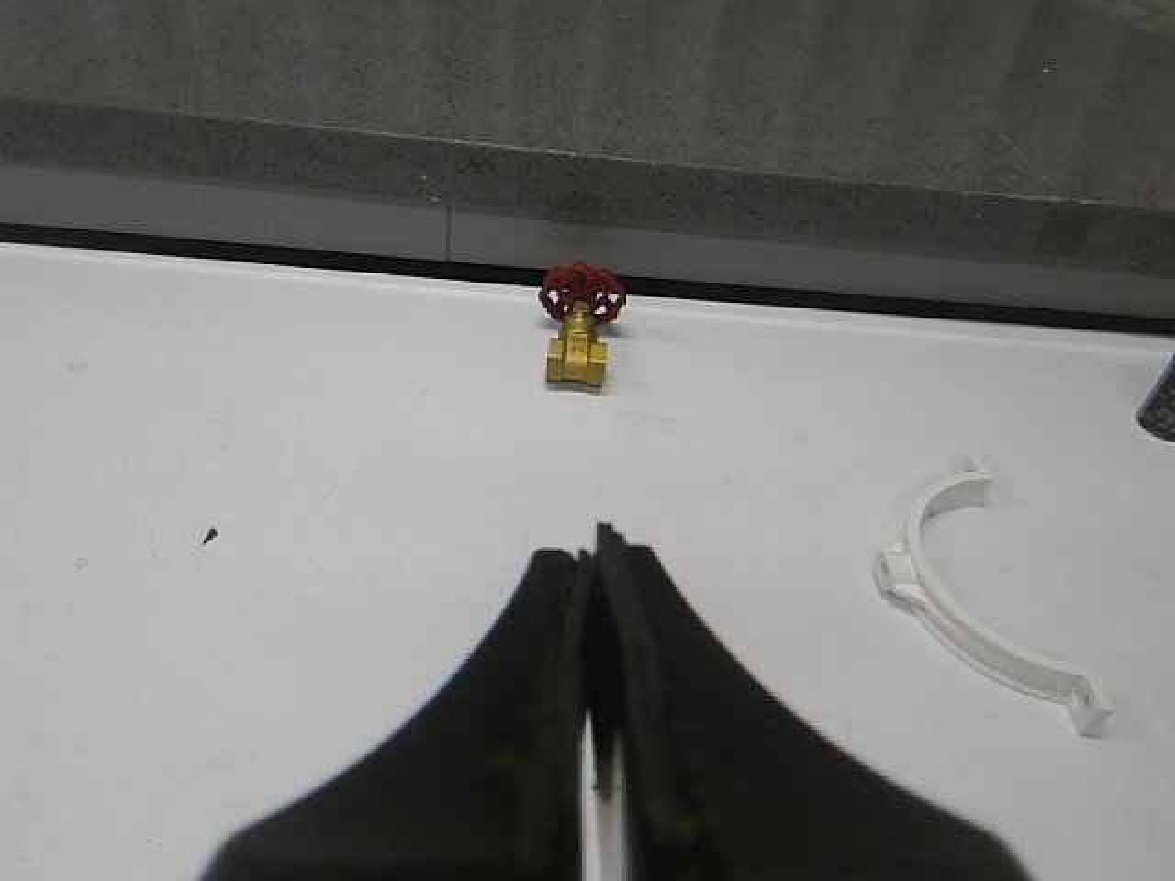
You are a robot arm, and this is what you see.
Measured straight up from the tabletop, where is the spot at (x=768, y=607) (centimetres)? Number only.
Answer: 0.0
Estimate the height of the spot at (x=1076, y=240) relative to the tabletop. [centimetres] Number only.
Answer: 6.5
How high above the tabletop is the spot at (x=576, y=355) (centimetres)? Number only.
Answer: 1.8
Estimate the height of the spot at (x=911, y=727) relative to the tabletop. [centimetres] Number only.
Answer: 0.0
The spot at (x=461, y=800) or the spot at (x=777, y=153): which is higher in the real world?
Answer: spot at (x=461, y=800)
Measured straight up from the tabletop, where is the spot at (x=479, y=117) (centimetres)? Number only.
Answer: 9.7
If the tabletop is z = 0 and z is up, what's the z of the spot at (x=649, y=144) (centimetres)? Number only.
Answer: 9.6
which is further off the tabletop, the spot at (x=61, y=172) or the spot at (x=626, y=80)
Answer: spot at (x=626, y=80)
